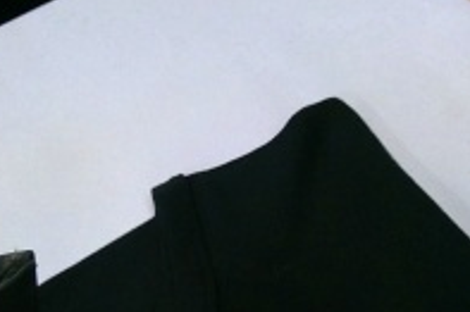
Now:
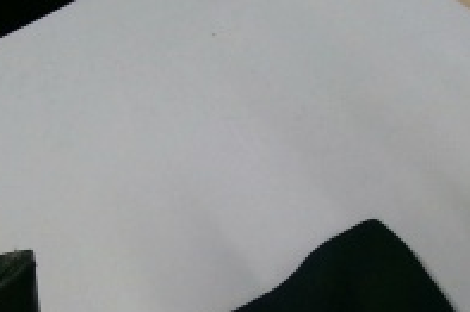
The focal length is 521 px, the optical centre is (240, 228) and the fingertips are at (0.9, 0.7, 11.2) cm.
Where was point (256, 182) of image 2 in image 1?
[257, 83]
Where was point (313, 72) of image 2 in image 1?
[302, 11]
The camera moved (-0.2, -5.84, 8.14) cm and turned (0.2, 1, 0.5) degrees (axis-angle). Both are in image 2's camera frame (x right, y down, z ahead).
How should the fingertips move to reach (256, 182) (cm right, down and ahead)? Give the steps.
In image 1: (257, 83)
Lens distortion: small
Without the rotation = (257, 83) rotated by (-0.2, -1, -0.5) degrees = (247, 85)
Disparity in y = 85 − 182 = -97 px
Pixels from centre = 85 − 228 = -143 px
Depth = (focal length × move down − pixels from centre × move ahead) ÷ disparity = (521 × (-5.84) − (-143) × 8.14) ÷ (-97) = (-3042.64 − (-1164.02)) ÷ (-97) = -1878.62 ÷ (-97) = 19.4 cm
Right of the camera = (x − centre x) × depth ÷ focal length = (256 − 240) × 19.4 ÷ 521 = 0.6 cm
Down from the camera = (y − centre y) × depth ÷ focal length = (182 − 228) × 19.4 ÷ 521 = -1.7 cm
From the fingertips = (right, down, depth) − fingertips = (0.6, -1.7, 19.4) − (0.9, 0.7, 11.2) = (-0.3, -2.4, 8.2) cm
Between the fingers? no
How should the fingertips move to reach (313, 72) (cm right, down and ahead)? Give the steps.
In image 1: (302, 11)
Lens distortion: small
Without the rotation = (302, 11) rotated by (-0.2, -1, -0.5) degrees = (291, 13)
Disparity in y = 13 − 72 = -59 px
Pixels from centre = 13 − 228 = -215 px
Depth = (focal length × move down − pixels from centre × move ahead) ÷ disparity = (521 × (-5.84) − (-215) × 8.14) ÷ (-59) = (-3042.64 − (-1750.1)) ÷ (-59) = -1292.54 ÷ (-59) = 21.9 cm
Right of the camera = (x − centre x) × depth ÷ focal length = (313 − 240) × 21.9 ÷ 521 = 3.1 cm
Down from the camera = (y − centre y) × depth ÷ focal length = (72 − 228) × 21.9 ÷ 521 = -6.6 cm
From the fingertips = (right, down, depth) − fingertips = (3.1, -6.6, 21.9) − (0.9, 0.7, 11.2) = (2.2, -7.3, 10.7) cm
Between the fingers? no
